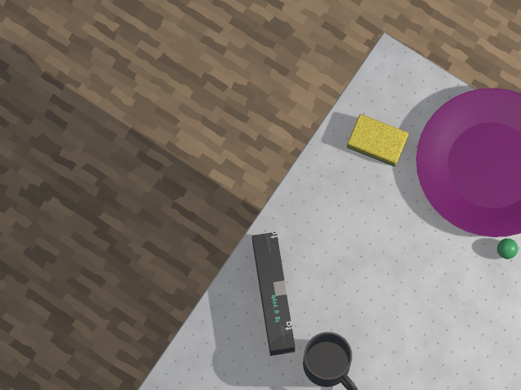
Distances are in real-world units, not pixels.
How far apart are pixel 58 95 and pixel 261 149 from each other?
44.3cm

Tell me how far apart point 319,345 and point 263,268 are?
6.34 inches

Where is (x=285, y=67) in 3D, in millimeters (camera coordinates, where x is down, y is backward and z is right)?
(-270, -4066, 52)

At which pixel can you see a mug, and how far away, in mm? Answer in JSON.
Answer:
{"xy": [328, 361], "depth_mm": 3233}

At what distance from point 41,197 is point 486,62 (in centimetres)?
97.5

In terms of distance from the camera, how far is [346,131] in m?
3.338

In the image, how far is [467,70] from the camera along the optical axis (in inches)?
159.99

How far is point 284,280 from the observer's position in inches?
126.94

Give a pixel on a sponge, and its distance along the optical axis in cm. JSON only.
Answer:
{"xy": [377, 140], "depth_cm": 330.6}

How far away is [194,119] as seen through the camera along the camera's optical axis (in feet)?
13.244

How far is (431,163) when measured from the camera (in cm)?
330.8

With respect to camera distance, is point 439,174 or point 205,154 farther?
point 205,154

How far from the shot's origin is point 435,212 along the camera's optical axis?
330.2 cm

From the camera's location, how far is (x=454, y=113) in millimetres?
3329

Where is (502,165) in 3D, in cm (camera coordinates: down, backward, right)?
(-5.1, -331.8, 41.6)

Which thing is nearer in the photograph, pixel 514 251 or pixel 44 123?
pixel 514 251

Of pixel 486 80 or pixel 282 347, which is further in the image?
pixel 486 80

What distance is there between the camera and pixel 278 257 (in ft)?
10.609

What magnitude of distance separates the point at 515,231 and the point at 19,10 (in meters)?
1.335
